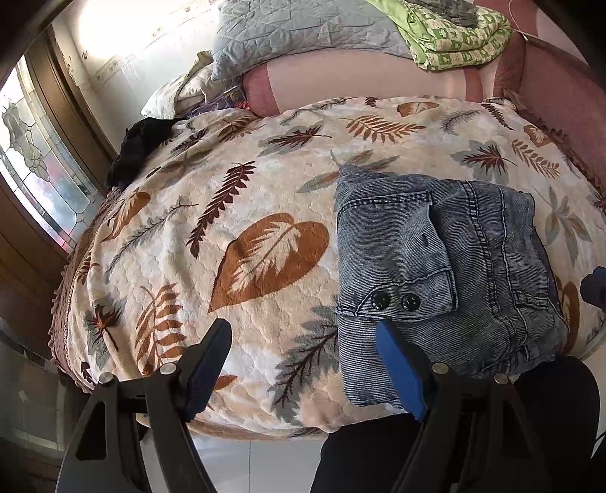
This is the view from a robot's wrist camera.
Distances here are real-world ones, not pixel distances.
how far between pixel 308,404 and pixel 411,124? 507 mm
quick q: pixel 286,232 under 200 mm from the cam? no
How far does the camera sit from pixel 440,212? 175 mm
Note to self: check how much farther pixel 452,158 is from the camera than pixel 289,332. 101 mm
